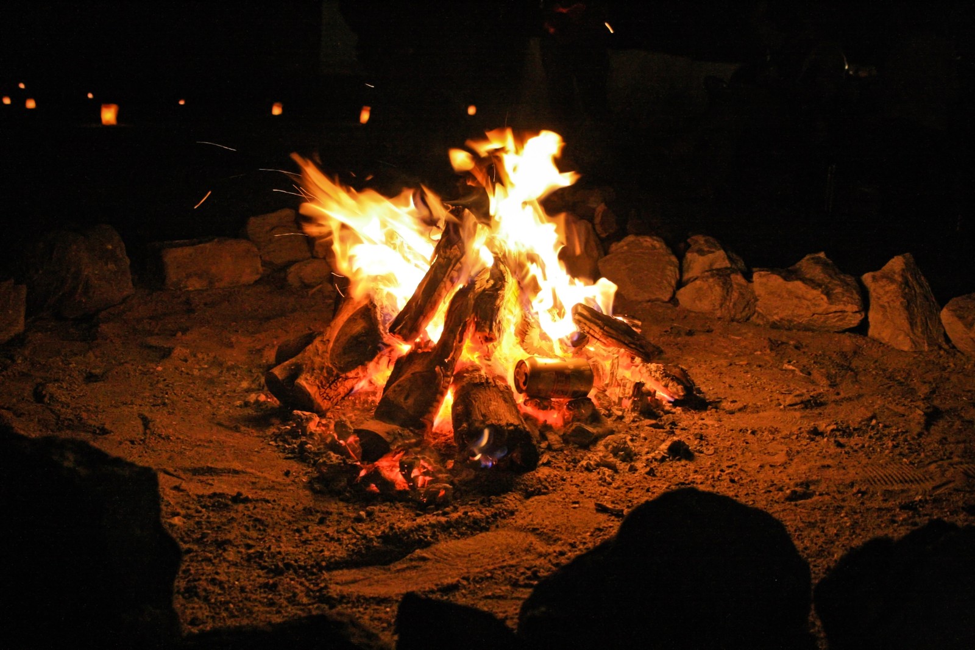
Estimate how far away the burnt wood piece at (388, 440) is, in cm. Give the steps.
Endpoints: (361, 458), (421, 435)
Real span ≈ 33.0 cm
Span in the image = sqrt((421 - 361)^2 + (458 - 435)^2) = 64 px
Focal length ≈ 620 px
Distance = focal length * real span / span in the image = 620 * 33.0 / 64 = 319.7 cm
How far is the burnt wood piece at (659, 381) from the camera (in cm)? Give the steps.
Endpoints: (638, 363), (694, 394)
Real span ≈ 39.4 cm
Span in the image = sqrt((694 - 638)^2 + (394 - 363)^2) = 64 px
Distance = focal length * real span / span in the image = 620 * 39.4 / 64 = 381.7 cm
